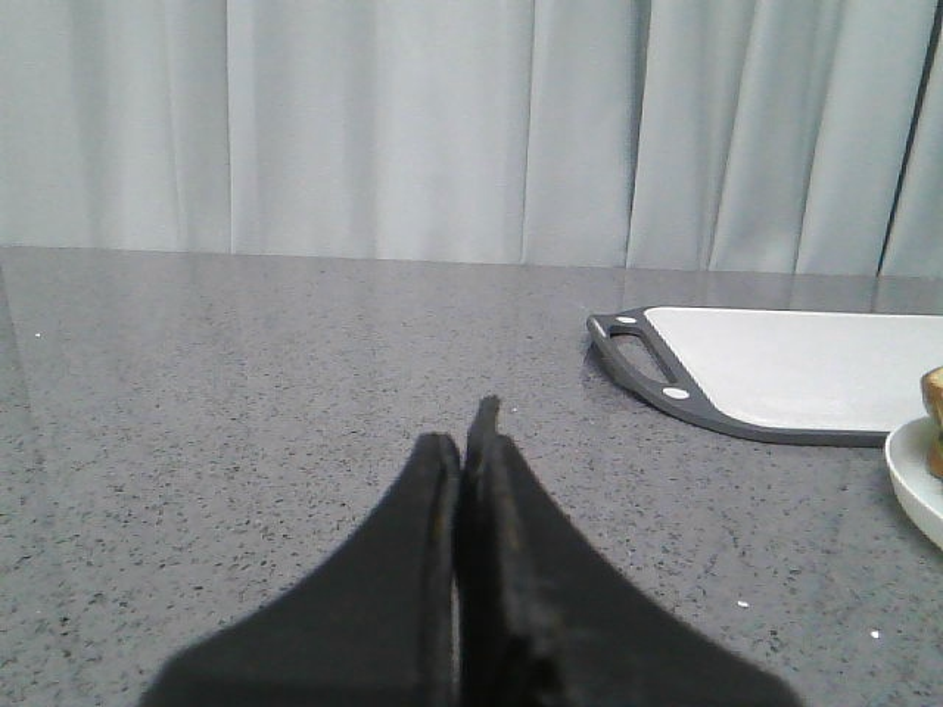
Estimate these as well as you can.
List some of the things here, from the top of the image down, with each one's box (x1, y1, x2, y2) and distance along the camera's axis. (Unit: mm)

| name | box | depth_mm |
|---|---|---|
| white cutting board | [644, 306, 943, 432] | 483 |
| white plate | [884, 417, 943, 548] | 338 |

